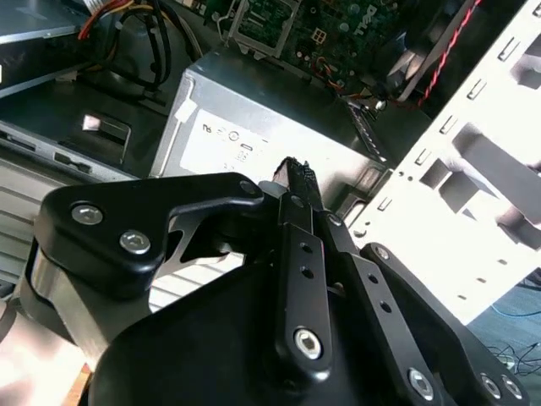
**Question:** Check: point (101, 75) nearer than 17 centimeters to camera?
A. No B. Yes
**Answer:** A.

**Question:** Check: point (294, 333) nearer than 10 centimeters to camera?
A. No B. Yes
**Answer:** B.

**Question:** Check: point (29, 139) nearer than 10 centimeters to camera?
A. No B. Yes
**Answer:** A.

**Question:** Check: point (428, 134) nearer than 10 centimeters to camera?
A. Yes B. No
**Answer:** B.

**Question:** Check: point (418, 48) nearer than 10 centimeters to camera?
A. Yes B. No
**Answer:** B.

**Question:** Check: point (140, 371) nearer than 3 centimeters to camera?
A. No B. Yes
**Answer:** A.

